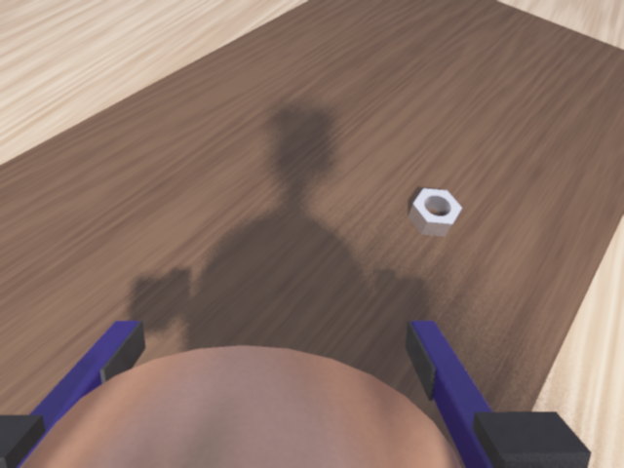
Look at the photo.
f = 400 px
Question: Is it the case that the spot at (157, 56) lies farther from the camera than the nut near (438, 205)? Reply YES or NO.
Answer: YES

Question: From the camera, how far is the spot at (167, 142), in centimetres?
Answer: 28.0 centimetres

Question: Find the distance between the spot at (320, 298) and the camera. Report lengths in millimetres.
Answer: 218 millimetres

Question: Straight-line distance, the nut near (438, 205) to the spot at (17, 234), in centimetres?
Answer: 25.2 centimetres

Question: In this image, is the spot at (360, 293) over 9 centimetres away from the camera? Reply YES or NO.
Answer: YES

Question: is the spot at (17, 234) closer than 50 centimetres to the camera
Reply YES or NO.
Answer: YES

